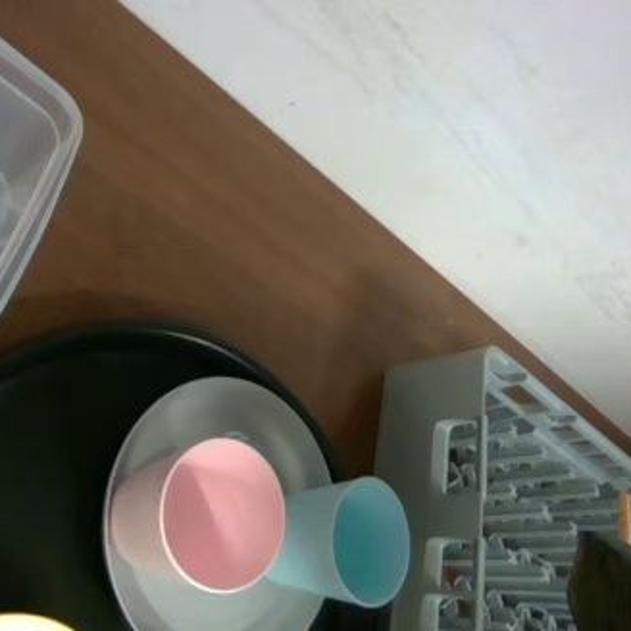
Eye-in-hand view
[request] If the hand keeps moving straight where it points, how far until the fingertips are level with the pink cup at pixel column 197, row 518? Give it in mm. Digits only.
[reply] 188
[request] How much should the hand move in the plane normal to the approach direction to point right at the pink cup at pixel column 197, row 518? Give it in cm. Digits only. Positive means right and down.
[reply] -3.9, 15.6
